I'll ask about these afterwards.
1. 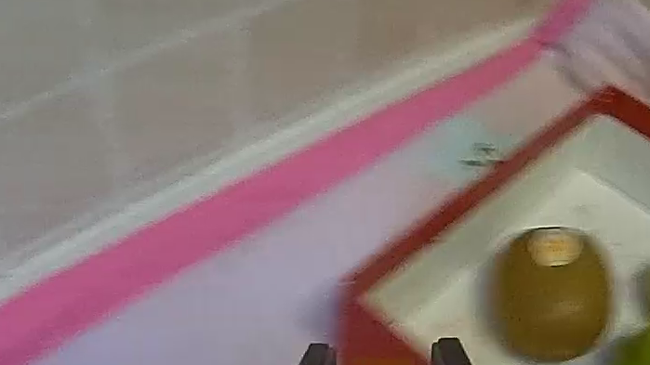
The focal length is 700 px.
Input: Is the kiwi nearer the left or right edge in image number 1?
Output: Right
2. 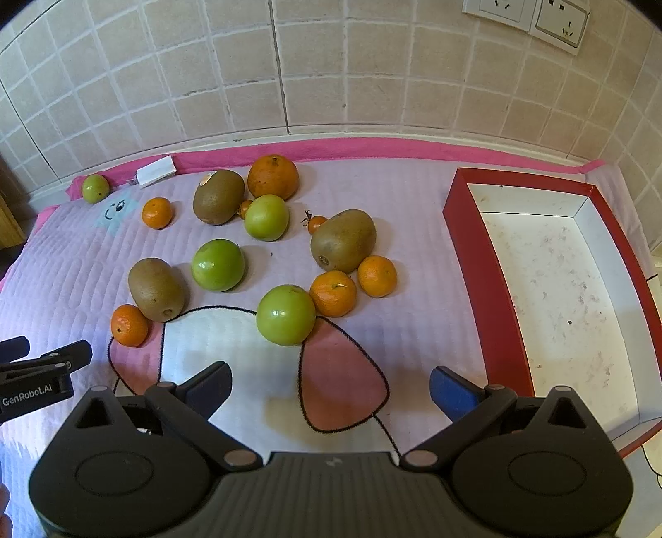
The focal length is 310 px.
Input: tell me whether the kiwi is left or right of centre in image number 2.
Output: Left
